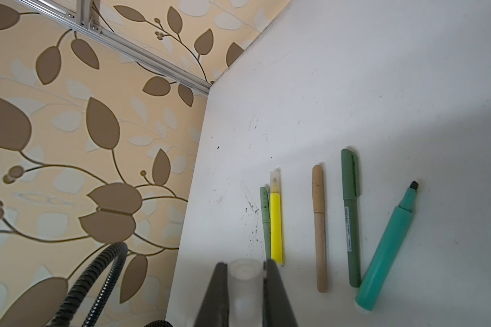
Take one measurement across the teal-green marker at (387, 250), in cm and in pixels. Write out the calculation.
Actual size ~ 12.1 cm
Opposite edges: (362, 308), (417, 182)
Size in the image = sqrt((417 - 362)**2 + (308 - 182)**2) = 137 px
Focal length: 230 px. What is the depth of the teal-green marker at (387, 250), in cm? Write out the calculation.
Distance from the camera = focal length * actual size / size in the image = 230 * 12.1 / 137 = 20.3 cm
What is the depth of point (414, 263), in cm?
19.8
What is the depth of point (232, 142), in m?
0.553
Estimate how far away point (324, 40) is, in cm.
38.7
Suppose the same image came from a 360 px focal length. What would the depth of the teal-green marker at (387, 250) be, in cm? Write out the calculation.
Distance from the camera = focal length * actual size / size in the image = 360 * 12.1 / 137 = 31.8 cm
